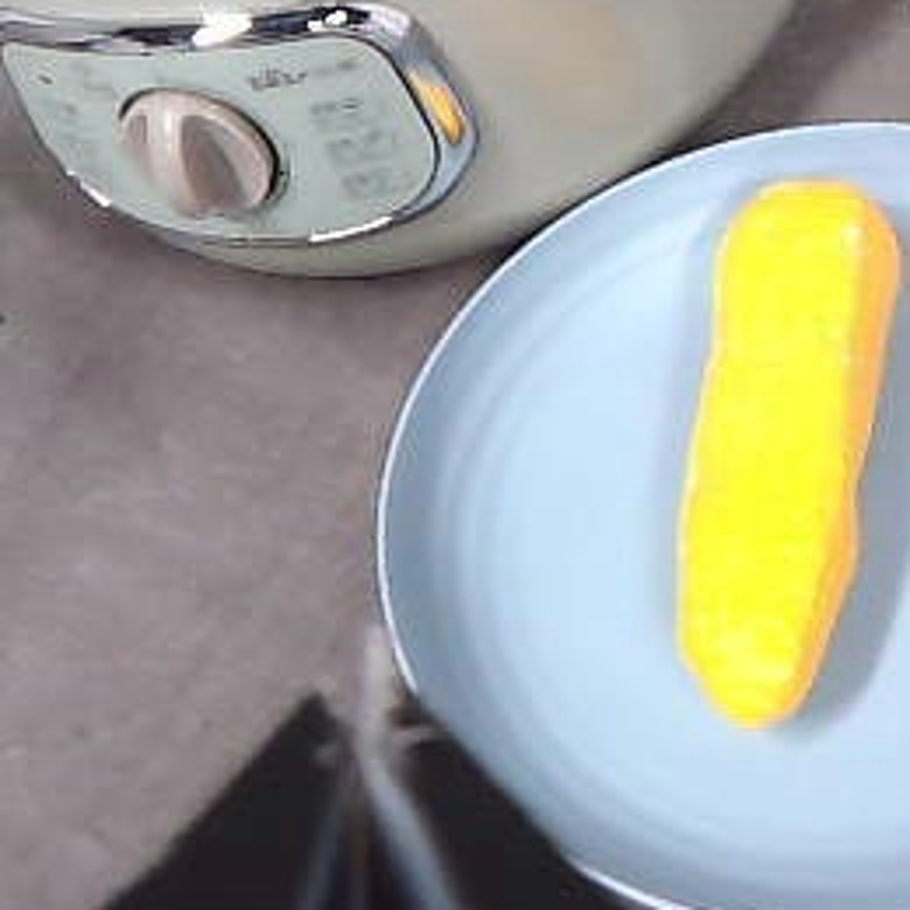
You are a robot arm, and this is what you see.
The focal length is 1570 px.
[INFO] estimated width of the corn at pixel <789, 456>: 3.6 cm
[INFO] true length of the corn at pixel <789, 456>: 12.8 cm
